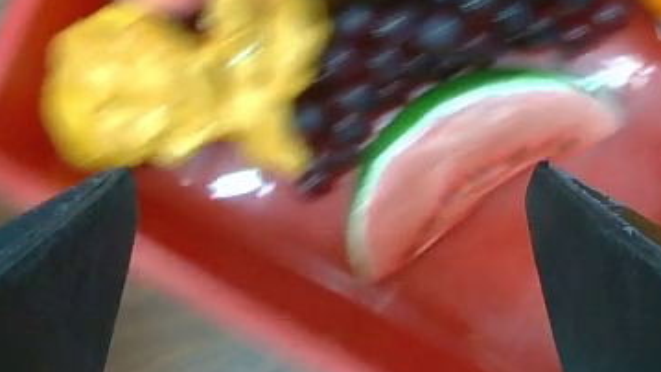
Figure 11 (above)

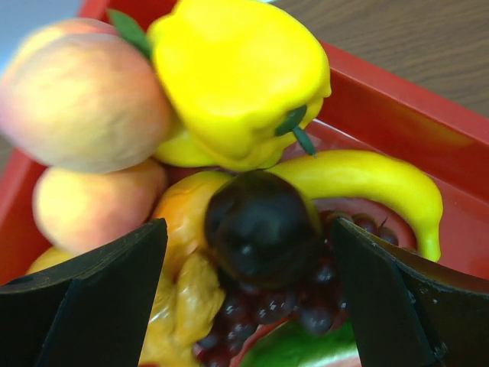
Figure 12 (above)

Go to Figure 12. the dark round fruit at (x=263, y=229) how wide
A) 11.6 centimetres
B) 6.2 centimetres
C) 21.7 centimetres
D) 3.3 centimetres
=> B
